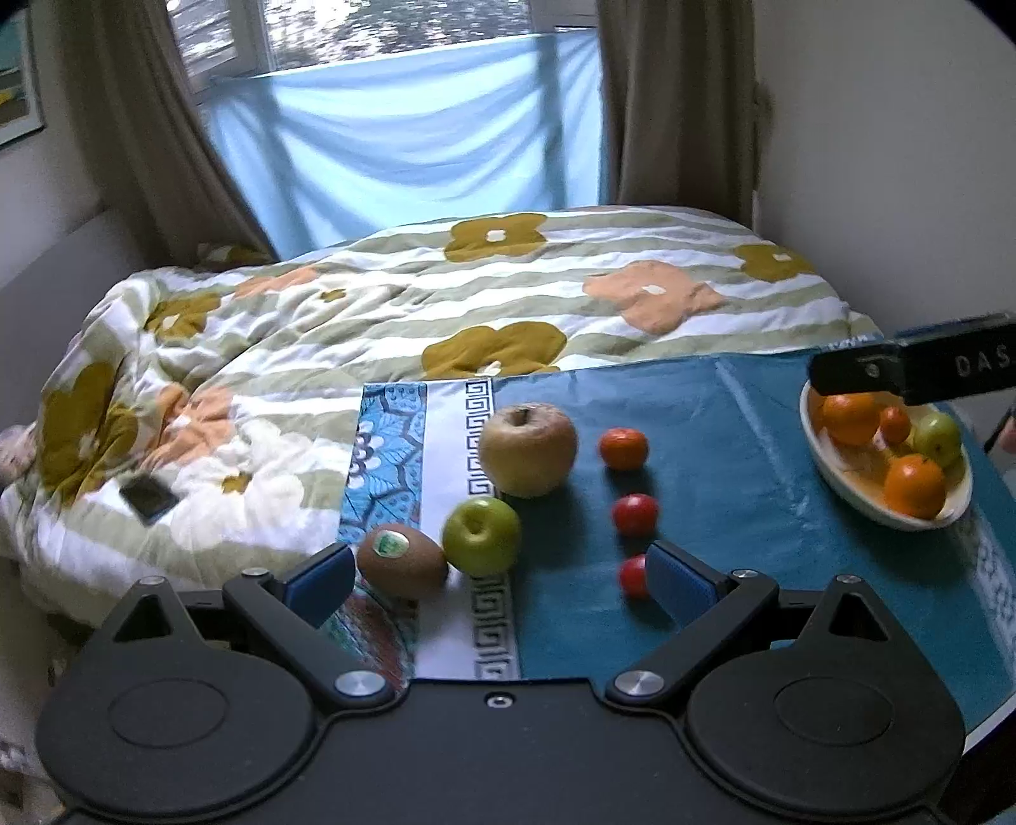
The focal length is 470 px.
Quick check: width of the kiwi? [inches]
2.4 inches
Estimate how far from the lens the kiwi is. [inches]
11.3 inches
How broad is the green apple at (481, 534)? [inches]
1.9 inches
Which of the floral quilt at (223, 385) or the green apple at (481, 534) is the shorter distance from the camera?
the green apple
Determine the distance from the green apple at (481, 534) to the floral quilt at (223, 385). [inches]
32.0 inches
